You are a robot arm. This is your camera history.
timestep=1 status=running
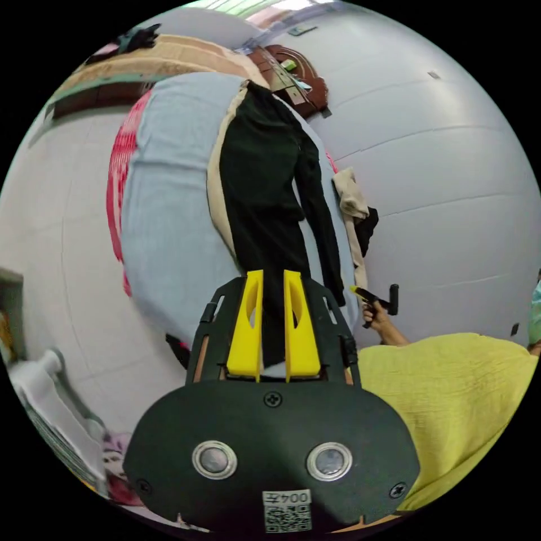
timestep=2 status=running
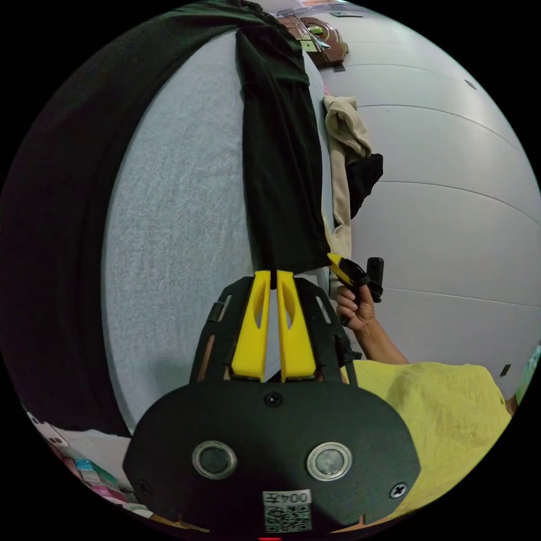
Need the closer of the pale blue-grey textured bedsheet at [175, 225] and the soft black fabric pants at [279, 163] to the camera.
The pale blue-grey textured bedsheet.
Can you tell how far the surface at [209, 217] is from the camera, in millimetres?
About 135 mm.
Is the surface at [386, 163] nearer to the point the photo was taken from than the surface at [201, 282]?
No.
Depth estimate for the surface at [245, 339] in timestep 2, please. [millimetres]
About 72 mm.
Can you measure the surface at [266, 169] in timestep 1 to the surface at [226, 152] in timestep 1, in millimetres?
About 82 mm.
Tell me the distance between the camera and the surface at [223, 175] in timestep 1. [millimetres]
About 208 mm.
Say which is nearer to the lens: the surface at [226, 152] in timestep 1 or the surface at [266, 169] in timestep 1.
The surface at [226, 152] in timestep 1.
